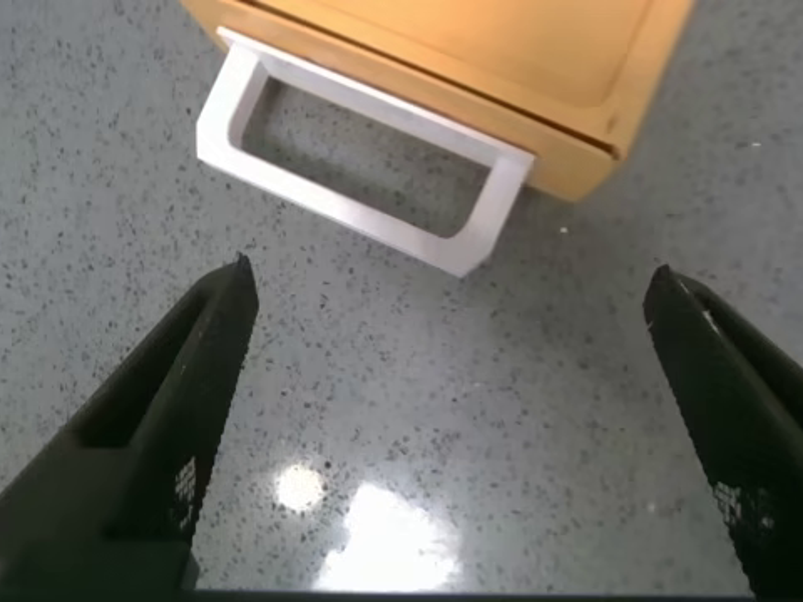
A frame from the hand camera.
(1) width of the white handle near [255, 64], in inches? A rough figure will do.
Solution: I'd estimate 2in.
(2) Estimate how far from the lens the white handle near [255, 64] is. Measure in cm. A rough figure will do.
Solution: Maybe 24cm.
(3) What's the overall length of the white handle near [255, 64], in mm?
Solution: My estimate is 145mm.
